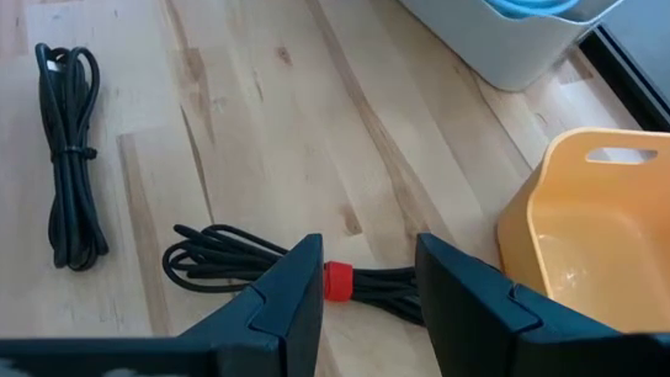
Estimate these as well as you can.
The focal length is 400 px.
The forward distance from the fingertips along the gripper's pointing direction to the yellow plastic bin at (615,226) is 16.3 cm.
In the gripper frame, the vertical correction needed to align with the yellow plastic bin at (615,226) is 7.1 cm down.
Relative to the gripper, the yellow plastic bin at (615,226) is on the right.
